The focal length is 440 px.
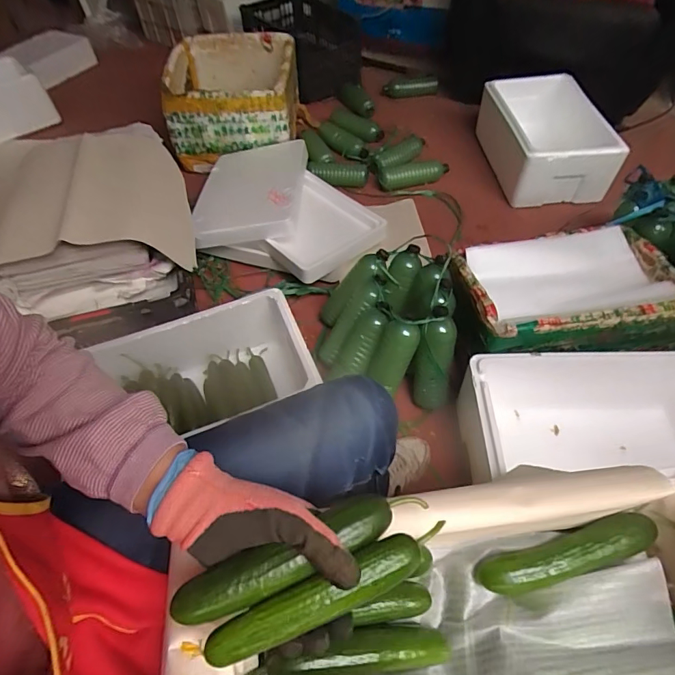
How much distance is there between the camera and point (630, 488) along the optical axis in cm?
39.9

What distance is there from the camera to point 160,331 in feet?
2.97

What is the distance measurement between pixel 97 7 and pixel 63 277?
155.2 cm

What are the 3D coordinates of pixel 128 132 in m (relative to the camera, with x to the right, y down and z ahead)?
(-0.515, -0.506, 1.076)

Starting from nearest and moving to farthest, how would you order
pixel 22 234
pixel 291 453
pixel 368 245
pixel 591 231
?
1. pixel 291 453
2. pixel 591 231
3. pixel 368 245
4. pixel 22 234

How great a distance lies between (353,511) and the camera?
1.098 ft

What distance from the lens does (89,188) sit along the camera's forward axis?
1123 millimetres

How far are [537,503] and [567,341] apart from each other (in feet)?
1.81

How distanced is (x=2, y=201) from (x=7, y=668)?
1.46m

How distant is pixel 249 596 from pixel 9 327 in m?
0.27

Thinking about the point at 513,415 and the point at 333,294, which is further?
the point at 333,294

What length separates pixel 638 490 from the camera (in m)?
0.40

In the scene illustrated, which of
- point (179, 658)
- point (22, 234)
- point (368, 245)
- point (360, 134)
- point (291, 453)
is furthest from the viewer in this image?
point (360, 134)

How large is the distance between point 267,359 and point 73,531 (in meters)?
0.62

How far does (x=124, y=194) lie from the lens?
1.11m

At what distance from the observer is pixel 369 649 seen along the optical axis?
364 mm

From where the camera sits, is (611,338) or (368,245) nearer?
(611,338)

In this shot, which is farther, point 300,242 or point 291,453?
point 300,242

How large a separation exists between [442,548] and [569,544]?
118 millimetres

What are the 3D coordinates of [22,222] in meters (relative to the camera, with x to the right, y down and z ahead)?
(-0.923, -0.337, 1.277)

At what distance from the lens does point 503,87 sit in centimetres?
151.1

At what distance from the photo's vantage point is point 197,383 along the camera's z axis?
100.3 cm

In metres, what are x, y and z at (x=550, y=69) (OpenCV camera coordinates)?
(0.758, -0.955, 1.554)
